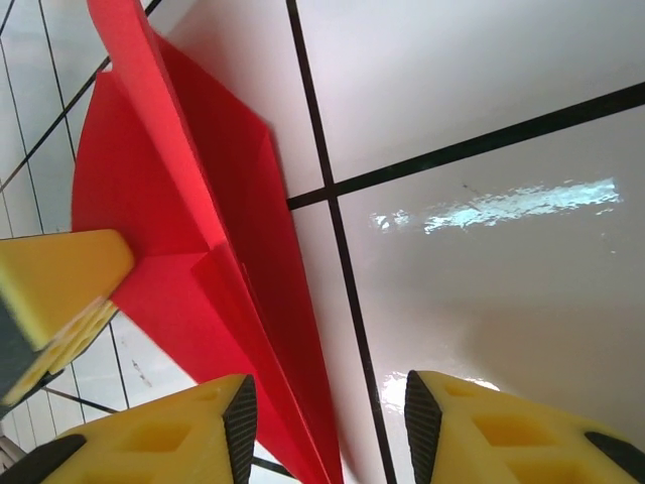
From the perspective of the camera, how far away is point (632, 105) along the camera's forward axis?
0.073m

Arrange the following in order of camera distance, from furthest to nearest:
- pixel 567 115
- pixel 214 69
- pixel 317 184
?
pixel 214 69, pixel 317 184, pixel 567 115

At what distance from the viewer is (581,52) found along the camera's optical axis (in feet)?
0.250

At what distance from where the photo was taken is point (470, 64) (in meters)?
0.090

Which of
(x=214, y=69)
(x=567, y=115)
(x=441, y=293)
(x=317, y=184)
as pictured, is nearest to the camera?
(x=567, y=115)

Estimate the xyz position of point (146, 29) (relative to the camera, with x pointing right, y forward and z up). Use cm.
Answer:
(-5.1, 11.6, 6.3)

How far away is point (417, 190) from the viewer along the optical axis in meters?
0.103

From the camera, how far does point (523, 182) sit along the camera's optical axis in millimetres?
86

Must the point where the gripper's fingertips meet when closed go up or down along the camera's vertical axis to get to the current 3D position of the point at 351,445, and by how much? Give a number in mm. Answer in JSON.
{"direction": "down", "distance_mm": 31}

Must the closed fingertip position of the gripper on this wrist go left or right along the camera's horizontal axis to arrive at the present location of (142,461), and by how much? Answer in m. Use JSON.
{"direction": "left", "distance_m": 0.028}

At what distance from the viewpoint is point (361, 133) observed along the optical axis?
0.111m

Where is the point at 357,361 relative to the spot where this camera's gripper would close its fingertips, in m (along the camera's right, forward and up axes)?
(0.009, 0.031, -0.001)

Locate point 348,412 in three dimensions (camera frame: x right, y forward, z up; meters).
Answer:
(0.009, 0.130, -0.054)

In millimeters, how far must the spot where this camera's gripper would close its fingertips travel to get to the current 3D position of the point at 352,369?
34

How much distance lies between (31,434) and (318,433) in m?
0.524

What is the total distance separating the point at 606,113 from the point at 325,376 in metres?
0.105

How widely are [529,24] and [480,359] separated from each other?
7.6 cm

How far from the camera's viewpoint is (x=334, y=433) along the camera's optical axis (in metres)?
0.133

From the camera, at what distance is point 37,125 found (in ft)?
0.954

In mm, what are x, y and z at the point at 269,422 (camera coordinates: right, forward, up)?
(-18, 138, -62)

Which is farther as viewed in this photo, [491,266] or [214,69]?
[214,69]

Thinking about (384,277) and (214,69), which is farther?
(214,69)

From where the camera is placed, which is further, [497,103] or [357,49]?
[357,49]

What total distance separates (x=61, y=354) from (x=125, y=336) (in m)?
0.109

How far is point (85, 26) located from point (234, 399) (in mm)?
231

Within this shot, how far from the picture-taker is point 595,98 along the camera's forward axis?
7.6cm

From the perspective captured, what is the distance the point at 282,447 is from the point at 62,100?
250mm
